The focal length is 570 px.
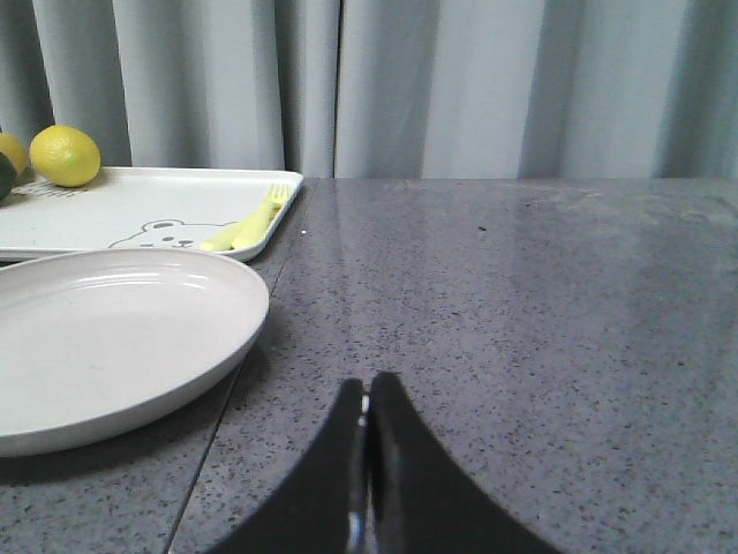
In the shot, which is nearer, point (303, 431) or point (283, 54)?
point (303, 431)

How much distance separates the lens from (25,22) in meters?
0.68

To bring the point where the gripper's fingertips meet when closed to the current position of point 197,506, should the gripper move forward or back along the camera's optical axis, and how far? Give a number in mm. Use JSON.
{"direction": "forward", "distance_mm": 99}

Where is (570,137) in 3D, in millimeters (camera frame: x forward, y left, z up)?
(704, -252, 155)

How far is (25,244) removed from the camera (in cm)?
47.1

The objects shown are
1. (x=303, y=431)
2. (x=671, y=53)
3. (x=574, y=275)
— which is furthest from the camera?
(x=671, y=53)

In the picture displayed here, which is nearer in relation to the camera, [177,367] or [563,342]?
[177,367]

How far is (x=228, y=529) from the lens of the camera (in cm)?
20.6

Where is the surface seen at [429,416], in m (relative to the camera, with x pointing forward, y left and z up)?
(0.266, -0.030, -0.071)

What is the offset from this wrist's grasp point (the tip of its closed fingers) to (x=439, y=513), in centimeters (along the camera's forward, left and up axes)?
(-4.9, -0.6, 0.2)

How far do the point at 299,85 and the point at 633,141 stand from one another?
1.327 feet

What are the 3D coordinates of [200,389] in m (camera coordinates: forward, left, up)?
(0.255, 0.074, -0.056)

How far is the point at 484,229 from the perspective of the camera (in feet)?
1.71

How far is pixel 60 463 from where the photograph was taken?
23.8cm

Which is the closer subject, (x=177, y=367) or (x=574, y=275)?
(x=177, y=367)

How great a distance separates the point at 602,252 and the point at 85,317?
38.4 cm

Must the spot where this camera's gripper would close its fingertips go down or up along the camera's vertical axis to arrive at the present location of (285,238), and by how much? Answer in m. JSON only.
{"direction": "up", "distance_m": 0.054}

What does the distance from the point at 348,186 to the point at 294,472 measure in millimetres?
592

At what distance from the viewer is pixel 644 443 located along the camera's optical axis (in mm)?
249

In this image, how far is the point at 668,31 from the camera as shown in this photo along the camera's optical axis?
62.7cm

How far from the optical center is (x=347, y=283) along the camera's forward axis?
16.02 inches

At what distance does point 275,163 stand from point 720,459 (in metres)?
0.57

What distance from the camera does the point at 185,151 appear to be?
724 mm

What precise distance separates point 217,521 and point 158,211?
40.3cm

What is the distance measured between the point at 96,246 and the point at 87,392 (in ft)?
0.72

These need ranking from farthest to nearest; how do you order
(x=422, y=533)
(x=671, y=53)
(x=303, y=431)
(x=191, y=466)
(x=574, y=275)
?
(x=671, y=53) > (x=574, y=275) > (x=303, y=431) > (x=191, y=466) > (x=422, y=533)

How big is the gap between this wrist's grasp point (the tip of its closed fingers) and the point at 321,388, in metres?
0.17
